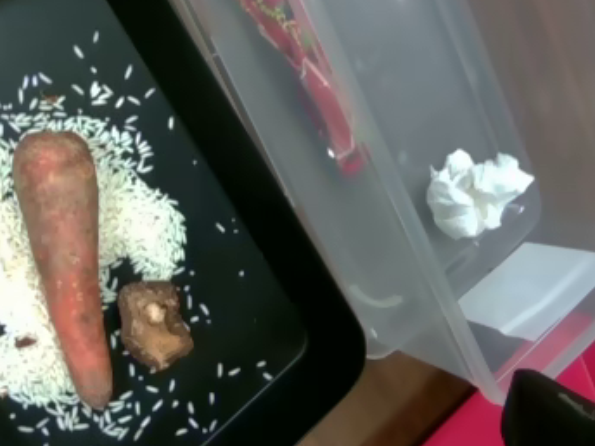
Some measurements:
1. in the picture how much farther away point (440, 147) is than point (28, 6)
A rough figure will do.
about 130mm
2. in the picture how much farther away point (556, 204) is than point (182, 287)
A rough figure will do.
about 103mm
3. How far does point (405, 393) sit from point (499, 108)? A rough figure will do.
about 200mm
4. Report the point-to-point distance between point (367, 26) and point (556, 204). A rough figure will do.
about 173mm
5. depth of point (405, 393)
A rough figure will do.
about 370mm
